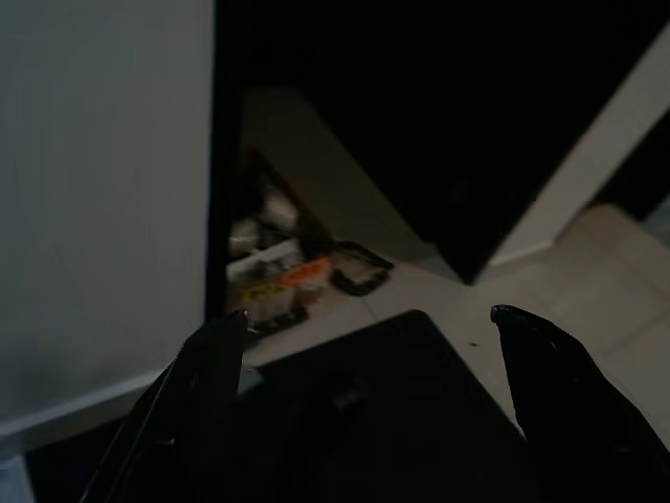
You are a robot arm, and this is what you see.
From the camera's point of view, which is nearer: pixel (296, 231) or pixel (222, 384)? pixel (222, 384)
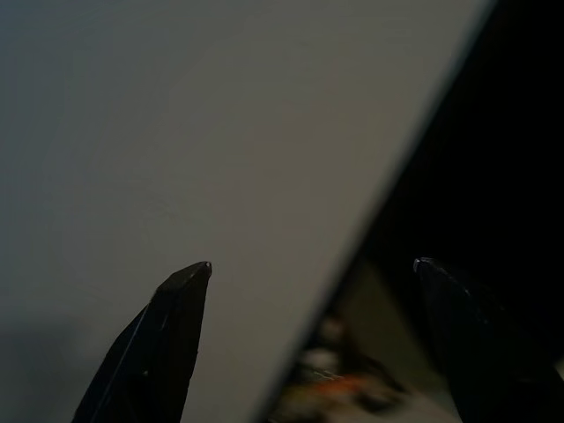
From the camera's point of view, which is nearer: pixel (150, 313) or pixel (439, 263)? pixel (150, 313)
